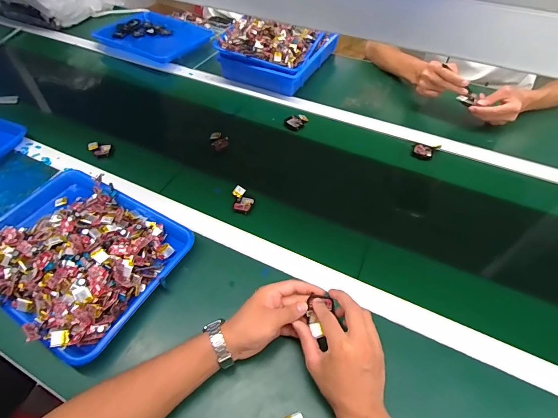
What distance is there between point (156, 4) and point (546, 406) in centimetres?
231.4

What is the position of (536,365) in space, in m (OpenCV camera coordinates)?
(0.355, 0.218, 0.463)

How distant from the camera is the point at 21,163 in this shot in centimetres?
66.1

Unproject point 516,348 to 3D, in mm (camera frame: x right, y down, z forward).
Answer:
(355, 209, 500)

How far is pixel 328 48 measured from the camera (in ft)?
2.976

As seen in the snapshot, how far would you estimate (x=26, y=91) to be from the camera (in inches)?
49.03

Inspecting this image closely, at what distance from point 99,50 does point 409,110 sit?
36.10 inches

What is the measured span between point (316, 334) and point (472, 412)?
212 millimetres

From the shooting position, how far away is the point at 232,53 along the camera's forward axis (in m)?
0.824

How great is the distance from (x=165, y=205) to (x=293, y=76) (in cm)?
45.1

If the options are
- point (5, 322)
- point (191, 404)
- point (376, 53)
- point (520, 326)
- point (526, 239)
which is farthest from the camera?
point (376, 53)

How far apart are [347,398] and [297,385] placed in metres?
0.092

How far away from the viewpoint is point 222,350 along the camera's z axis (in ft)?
1.314

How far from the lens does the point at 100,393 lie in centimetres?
36.3

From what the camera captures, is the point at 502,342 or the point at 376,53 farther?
the point at 376,53

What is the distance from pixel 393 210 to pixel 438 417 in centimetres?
64.7

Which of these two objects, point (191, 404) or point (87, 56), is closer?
point (191, 404)

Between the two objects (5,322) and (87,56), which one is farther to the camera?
(87,56)

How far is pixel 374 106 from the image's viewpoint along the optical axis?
831mm

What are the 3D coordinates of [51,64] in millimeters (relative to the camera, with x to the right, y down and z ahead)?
(-870, -551, 1201)

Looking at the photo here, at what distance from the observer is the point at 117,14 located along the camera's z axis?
1120 mm

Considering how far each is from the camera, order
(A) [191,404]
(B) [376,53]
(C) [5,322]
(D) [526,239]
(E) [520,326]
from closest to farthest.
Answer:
(A) [191,404], (E) [520,326], (C) [5,322], (D) [526,239], (B) [376,53]

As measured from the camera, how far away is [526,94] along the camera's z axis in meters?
0.756
